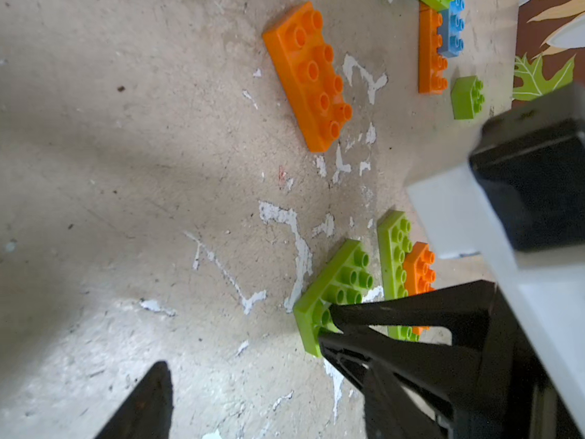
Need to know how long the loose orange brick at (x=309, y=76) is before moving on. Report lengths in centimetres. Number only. 6.3
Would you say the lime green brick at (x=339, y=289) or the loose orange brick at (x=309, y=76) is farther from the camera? lime green brick
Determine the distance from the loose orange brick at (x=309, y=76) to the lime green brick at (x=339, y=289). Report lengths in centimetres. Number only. 11.0
